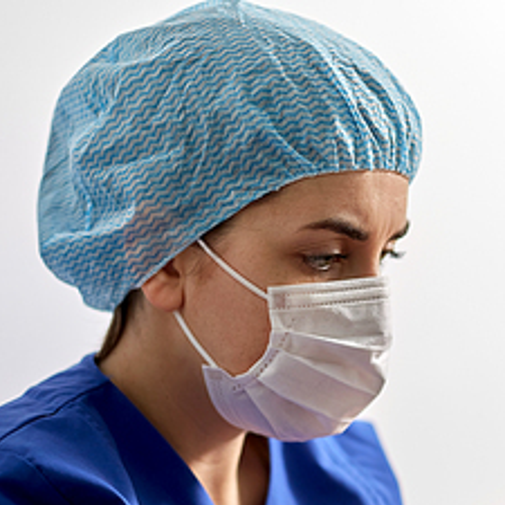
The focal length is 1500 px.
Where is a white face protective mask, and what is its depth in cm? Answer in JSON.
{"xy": [306, 357], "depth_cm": 91.8}
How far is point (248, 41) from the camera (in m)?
0.895
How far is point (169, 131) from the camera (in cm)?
88.2
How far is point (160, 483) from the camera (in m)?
0.912
